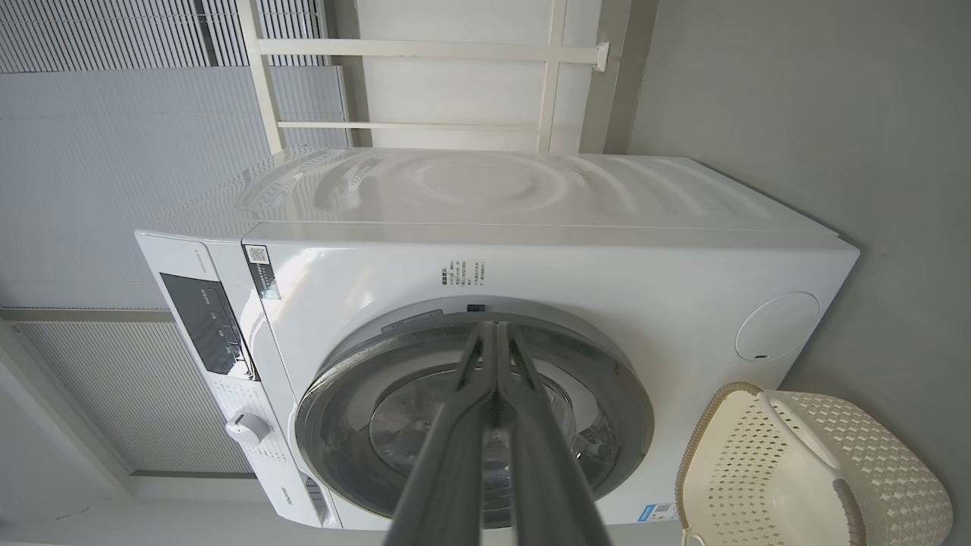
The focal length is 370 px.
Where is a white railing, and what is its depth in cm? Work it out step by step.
Location: (551, 54)
Endpoints: (252, 76), (557, 76)
Span in pixels = 557 − 252 = 305 px
Real span ≈ 72.9 cm
Distance = focal length × real span / span in pixels = 370 × 72.9 / 305 = 88.4 cm
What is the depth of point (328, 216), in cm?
40.7
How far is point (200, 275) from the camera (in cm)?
38.1
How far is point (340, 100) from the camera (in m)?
0.980
